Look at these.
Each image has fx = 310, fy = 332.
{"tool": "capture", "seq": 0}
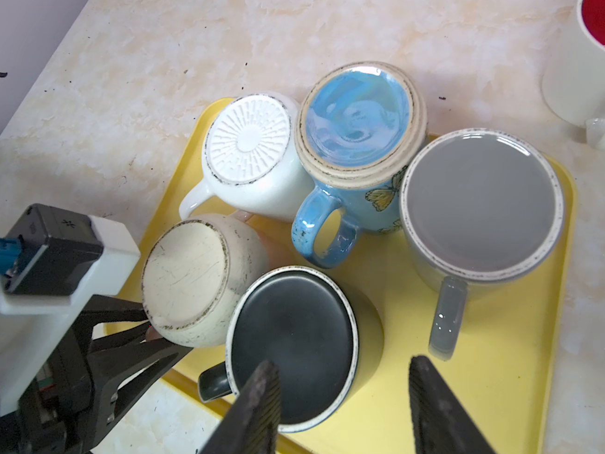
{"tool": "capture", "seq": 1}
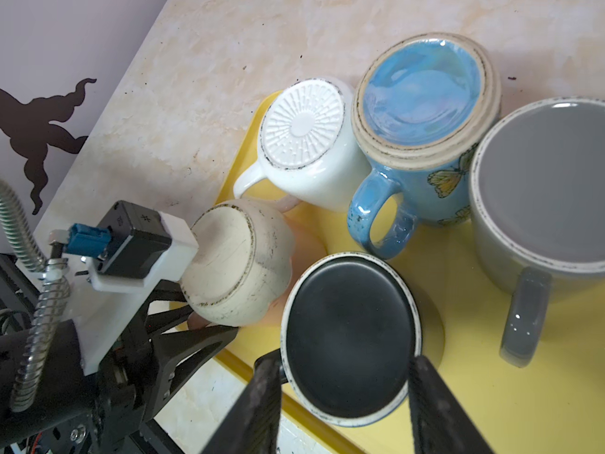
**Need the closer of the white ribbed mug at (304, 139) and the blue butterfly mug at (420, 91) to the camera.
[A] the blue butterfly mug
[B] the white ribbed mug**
A

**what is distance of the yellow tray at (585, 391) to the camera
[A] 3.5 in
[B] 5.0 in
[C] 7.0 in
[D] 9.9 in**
C

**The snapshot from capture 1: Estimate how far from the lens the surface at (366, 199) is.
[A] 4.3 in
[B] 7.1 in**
B

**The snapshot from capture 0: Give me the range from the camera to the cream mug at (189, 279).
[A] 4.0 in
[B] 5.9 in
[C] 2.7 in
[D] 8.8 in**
D

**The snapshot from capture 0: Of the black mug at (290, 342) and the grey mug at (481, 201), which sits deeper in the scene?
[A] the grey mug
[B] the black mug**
B

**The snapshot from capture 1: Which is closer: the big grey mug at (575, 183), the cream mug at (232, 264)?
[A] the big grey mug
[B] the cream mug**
A

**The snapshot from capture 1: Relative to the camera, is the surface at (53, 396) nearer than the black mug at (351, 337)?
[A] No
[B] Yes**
A

